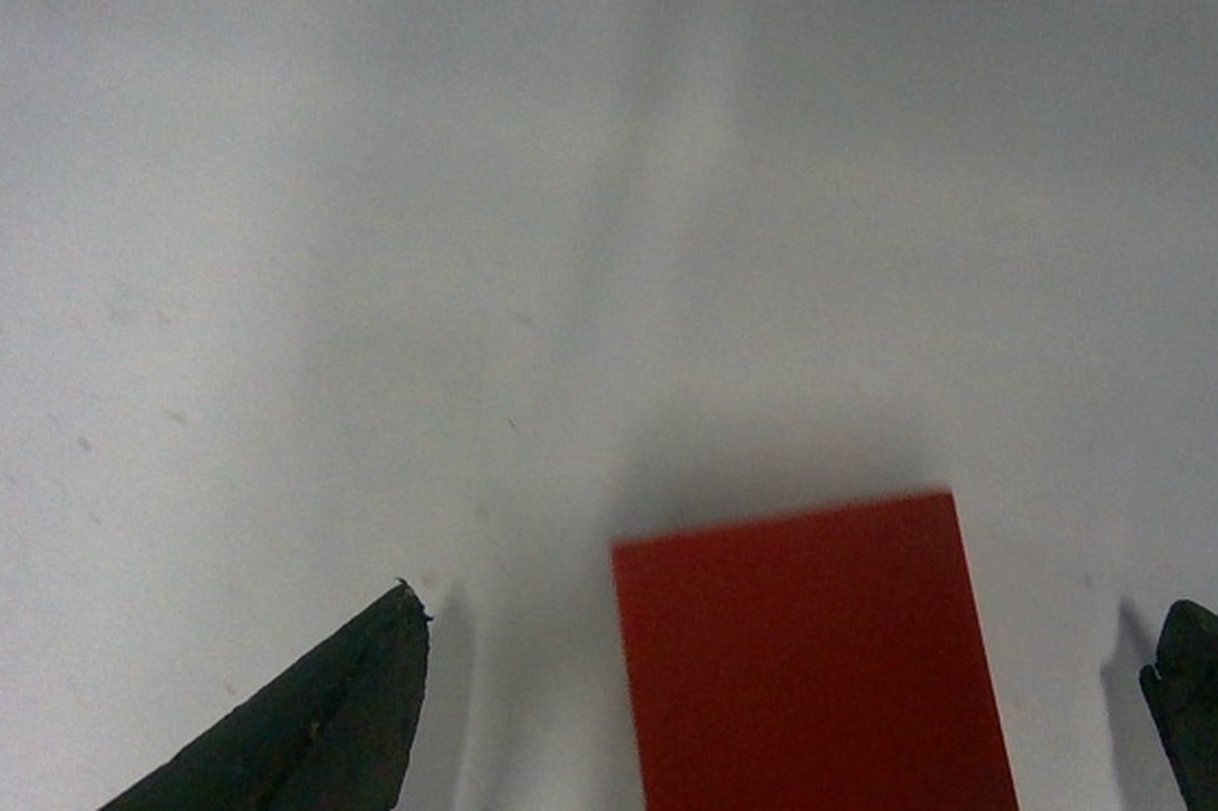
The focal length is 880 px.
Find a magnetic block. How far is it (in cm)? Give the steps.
Location: (815, 694)
Edges: (635, 723), (988, 672)
Apparent size = √((988 - 635)² + (723 - 672)²) = 357 px
Physical size ≈ 3.5 cm
Depth = focal length × physical size / apparent size = 880 × 3.5 / 357 = 8.6 cm
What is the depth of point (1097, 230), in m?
0.127
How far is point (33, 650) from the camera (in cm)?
12.6
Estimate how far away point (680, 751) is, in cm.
8.5
